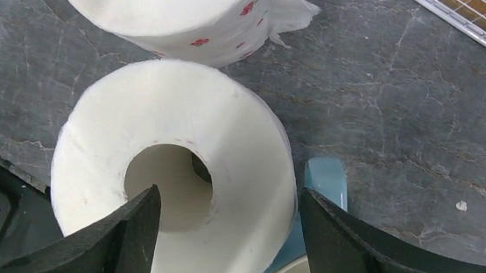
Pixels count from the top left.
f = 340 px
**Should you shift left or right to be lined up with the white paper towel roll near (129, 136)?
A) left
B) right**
A) left

